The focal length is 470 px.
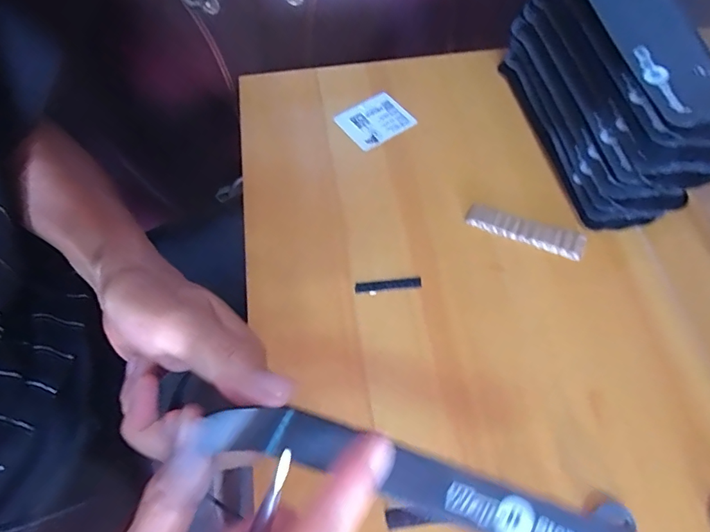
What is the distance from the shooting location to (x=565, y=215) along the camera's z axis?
14.33 inches

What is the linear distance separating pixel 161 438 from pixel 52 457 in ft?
0.633

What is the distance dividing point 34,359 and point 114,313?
0.536ft

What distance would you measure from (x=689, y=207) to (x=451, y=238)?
0.180 metres

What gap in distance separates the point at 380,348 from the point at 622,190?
0.654 feet

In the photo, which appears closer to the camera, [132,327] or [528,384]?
[132,327]

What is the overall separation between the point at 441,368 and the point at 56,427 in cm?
26.8

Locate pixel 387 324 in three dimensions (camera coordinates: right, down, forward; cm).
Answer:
(2.2, 4.0, 32.5)

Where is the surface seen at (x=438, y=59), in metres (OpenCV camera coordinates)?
(0.082, -0.203, 0.464)

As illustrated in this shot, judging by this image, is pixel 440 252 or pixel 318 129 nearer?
pixel 440 252

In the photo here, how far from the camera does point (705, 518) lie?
0.861 ft

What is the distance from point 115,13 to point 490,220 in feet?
1.513

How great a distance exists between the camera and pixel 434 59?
1.521 ft

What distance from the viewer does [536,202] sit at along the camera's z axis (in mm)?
375

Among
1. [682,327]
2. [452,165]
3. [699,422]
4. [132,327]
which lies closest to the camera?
[132,327]

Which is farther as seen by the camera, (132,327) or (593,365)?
(593,365)

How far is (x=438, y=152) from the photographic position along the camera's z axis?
16.26 inches

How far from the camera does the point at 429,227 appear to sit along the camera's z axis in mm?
363

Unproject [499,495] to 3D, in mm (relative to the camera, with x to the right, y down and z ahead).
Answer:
(53, 85, 174)

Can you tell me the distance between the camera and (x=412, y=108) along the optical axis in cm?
43.5

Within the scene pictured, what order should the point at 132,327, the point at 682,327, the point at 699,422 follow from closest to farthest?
1. the point at 132,327
2. the point at 699,422
3. the point at 682,327

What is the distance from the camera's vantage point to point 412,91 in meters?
0.445

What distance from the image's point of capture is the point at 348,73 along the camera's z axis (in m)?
0.453
